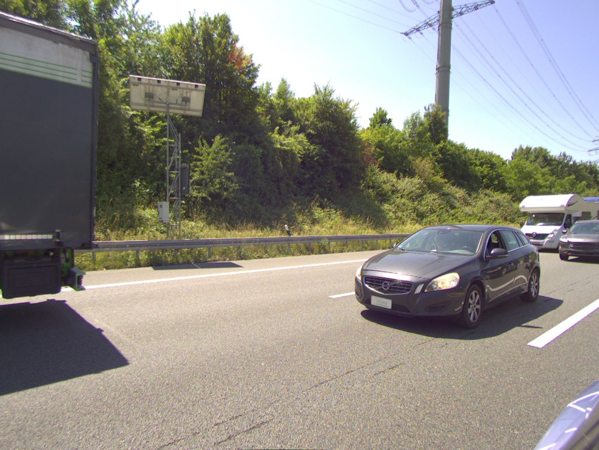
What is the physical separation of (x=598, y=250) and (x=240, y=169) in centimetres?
1619

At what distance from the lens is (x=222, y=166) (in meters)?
19.8

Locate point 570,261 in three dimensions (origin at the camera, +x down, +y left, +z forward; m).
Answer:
(1.35, -10.38, 14.81)

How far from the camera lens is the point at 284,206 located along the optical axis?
22454 millimetres

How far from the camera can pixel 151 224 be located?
600 inches

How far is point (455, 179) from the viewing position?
156 ft

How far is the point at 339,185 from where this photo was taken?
31814 mm

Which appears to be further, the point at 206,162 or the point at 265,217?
the point at 265,217

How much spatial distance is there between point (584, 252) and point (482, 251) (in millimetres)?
12317

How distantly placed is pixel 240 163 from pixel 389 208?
14077 millimetres

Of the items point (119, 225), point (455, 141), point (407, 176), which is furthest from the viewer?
point (455, 141)

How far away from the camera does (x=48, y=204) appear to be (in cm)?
479

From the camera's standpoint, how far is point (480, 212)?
3978 cm

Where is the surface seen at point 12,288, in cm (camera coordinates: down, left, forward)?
(82, 388, 484)

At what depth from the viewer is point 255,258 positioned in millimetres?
14165

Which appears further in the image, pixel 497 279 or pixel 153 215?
pixel 153 215

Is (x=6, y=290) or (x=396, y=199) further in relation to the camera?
(x=396, y=199)

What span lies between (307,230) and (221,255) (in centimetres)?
746

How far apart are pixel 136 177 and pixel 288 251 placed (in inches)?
315

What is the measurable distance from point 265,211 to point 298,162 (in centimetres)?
728

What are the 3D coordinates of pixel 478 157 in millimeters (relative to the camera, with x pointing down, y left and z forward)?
(-9672, -26559, 56456)

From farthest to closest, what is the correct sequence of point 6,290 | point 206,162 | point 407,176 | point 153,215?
1. point 407,176
2. point 206,162
3. point 153,215
4. point 6,290

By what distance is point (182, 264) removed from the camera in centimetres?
1198
